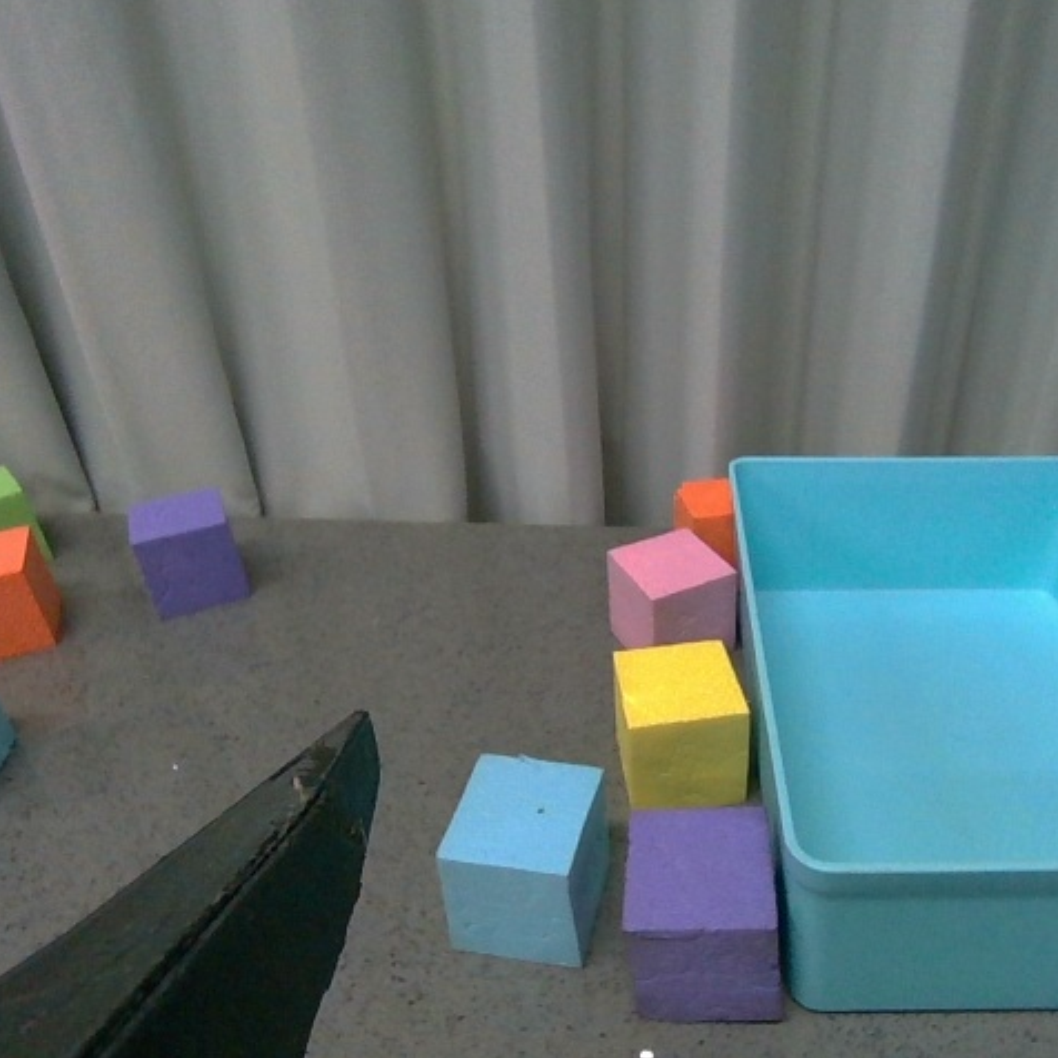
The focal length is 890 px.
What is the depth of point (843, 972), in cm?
34.3
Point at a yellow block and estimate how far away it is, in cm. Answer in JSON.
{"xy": [681, 705], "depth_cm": 43.6}
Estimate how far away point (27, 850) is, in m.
0.440
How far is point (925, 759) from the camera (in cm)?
48.6
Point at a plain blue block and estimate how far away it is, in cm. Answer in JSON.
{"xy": [523, 859], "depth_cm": 36.4}
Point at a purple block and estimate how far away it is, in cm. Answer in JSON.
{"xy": [701, 899], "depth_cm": 34.5}
